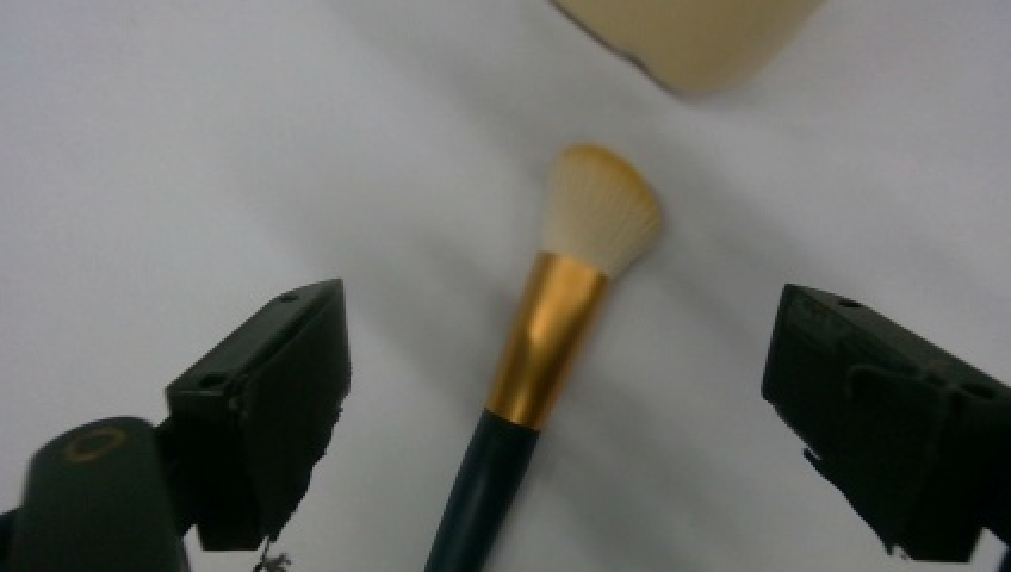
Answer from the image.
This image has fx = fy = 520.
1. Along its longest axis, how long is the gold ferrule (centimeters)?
4.5cm
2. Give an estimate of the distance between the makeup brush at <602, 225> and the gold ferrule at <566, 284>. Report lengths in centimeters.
1.8cm
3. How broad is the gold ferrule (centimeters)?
1.8cm
